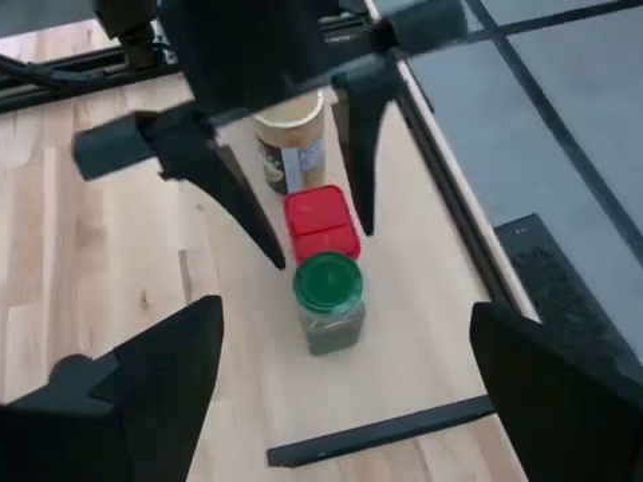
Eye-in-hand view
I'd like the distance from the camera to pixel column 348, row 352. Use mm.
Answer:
Its depth is about 354 mm.
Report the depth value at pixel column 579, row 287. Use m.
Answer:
I'd say 0.826 m.
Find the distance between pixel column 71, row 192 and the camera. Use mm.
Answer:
611 mm, roughly.
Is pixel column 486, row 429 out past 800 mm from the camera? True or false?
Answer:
false
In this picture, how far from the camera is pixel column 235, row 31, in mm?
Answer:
The camera is 135 mm from pixel column 235, row 31.
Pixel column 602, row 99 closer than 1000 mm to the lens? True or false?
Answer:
false
